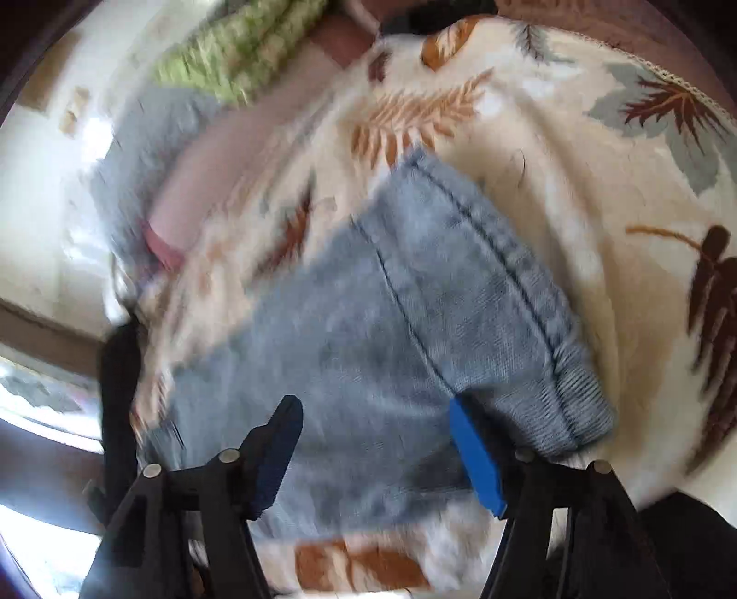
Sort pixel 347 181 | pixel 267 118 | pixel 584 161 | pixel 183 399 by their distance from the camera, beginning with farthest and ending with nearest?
pixel 267 118 → pixel 183 399 → pixel 347 181 → pixel 584 161

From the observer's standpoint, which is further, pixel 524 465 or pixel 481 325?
pixel 481 325

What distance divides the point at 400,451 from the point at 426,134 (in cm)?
20.3

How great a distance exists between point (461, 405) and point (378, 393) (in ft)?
0.128

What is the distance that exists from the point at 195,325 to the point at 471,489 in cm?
41.6

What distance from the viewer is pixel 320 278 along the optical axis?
0.168 meters

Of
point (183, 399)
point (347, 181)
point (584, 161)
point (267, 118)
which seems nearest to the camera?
point (584, 161)

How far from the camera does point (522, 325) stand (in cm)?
8.5

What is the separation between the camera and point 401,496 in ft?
0.348

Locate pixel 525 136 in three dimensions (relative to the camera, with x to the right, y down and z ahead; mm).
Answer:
(83, -99, 111)

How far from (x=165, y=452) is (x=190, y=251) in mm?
543

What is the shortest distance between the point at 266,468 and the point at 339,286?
0.344ft

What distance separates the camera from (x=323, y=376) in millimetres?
143

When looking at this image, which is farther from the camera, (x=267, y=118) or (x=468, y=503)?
(x=267, y=118)

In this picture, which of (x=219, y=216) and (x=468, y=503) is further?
(x=219, y=216)

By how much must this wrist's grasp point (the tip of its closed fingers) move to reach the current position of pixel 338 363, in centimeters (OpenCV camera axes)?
(-1.7, -1.6, 0.8)

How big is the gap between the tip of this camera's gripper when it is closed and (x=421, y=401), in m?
0.029

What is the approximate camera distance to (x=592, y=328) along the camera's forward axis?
77mm

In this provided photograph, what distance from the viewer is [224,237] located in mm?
408

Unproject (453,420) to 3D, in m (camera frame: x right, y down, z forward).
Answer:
(0.030, 0.036, 0.095)

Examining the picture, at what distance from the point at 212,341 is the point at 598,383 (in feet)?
1.165

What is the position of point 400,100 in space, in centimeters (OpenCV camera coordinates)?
(2.9, -21.4, 21.1)

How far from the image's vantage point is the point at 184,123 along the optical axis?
394 millimetres

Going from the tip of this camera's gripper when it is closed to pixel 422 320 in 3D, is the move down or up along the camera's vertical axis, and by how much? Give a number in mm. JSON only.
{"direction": "up", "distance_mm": 37}

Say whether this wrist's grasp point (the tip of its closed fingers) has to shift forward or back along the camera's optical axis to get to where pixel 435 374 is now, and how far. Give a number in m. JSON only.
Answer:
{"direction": "back", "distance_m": 0.024}

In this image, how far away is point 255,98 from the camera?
38.5 cm

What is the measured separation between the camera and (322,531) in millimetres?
126
